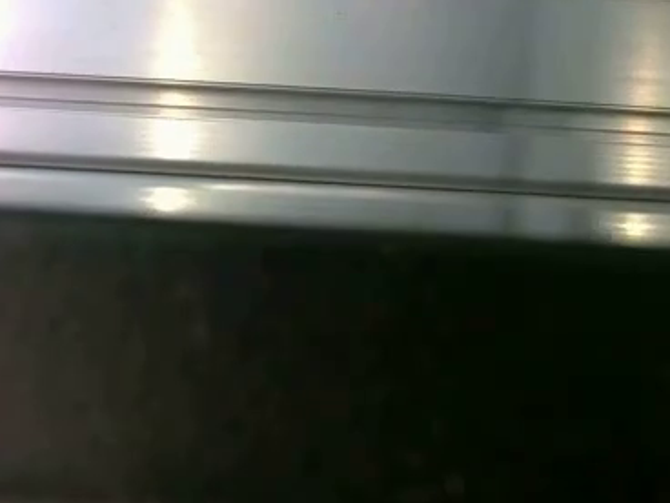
<question>What's the distance from my viewpoint to the bench located at column 379, row 22? Answer in a sentence.</question>
<answer>In camera coordinates, the bench located at column 379, row 22 has a depth of 7.7 inches.</answer>
<question>distance camera the spot at column 439, row 126
Answer in a sentence.</question>
<answer>The distance from the camera to the spot at column 439, row 126 comes out to 7.7 inches.</answer>
<question>Is the spot at column 379, row 6 nearer than 20 inches to the camera or not?</question>
<answer>Yes</answer>
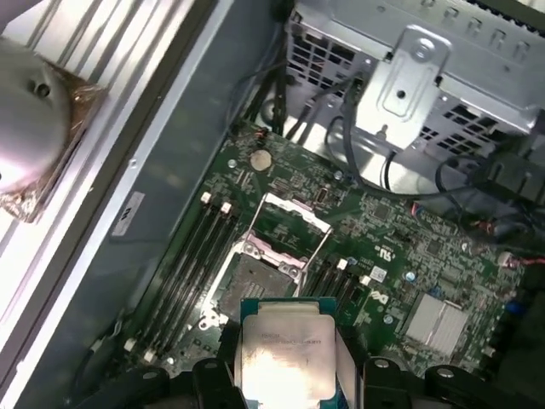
<question>What's the distance from my viewpoint to the spot at column 238, row 187? Answer in a sentence.</question>
<answer>In camera coordinates, the spot at column 238, row 187 has a depth of 12.6 inches.</answer>
<question>distance camera the green motherboard located at column 409, row 247
Answer in a sentence.</question>
<answer>The distance from the camera to the green motherboard located at column 409, row 247 comes out to 12.3 inches.</answer>
<question>Is the spot at column 238, row 19 nearer than 20 inches to the camera or not?</question>
<answer>Yes</answer>
